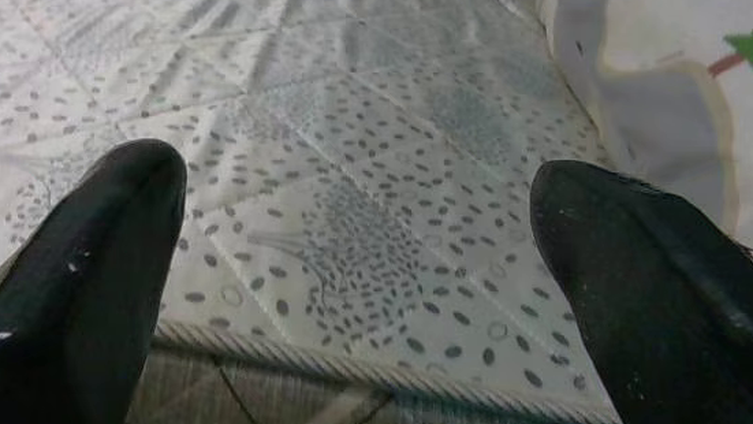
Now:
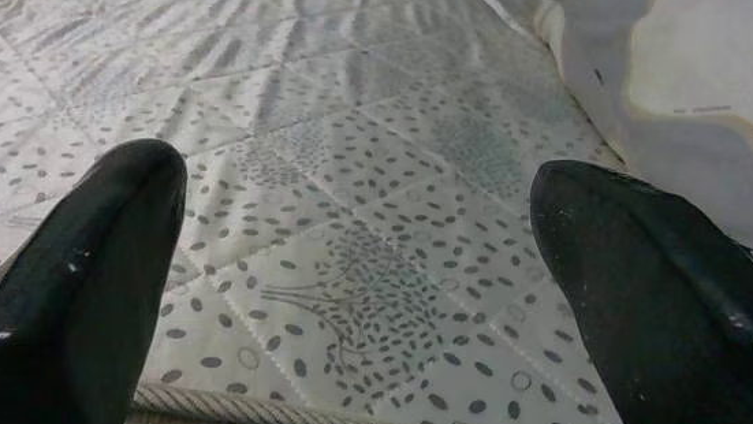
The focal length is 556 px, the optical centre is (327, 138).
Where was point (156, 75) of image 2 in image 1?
[152, 31]
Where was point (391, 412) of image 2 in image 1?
[369, 352]
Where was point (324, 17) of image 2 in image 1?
out of view
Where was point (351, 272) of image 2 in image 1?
[337, 223]
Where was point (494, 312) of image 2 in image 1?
[474, 268]
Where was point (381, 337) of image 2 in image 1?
[363, 284]
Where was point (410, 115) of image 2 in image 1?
[403, 84]
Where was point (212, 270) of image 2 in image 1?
[200, 213]
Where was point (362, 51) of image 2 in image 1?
[360, 21]
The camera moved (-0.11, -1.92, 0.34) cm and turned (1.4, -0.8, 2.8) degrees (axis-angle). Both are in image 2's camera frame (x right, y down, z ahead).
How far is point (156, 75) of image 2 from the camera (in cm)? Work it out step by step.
Match in image 1: (152, 31)
Lens distortion: small
With the camera's turn undone = (152, 31) rotated by (-1.4, 0.8, -2.8) degrees = (157, 54)
Shift in y = 54 - 75 = -21 px
Pixels from centre = 54 - 138 = -84 px
Depth = (focal length * move down - pixels from centre * move ahead) / shift = (556 * (-1.92) - (-84) * 0.34) / (-21) = (-1067.52 - (-28.56)) / (-21) = -1038.96 / (-21) = 49.5 cm
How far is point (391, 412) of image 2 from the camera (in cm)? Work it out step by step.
Match in image 1: (369, 352)
Lens distortion: small
With the camera's turn undone = (369, 352) rotated by (-1.4, 0.8, -2.8) degrees = (388, 365)
Shift in y = 365 - 412 = -47 px
Pixels from centre = 365 - 138 = 227 px
Depth = (focal length * move down - pixels from centre * move ahead) / shift = (556 * (-1.92) - 227 * 0.34) / (-47) = (-1067.52 - 77.18) / (-47) = -1144.7 / (-47) = 24.4 cm
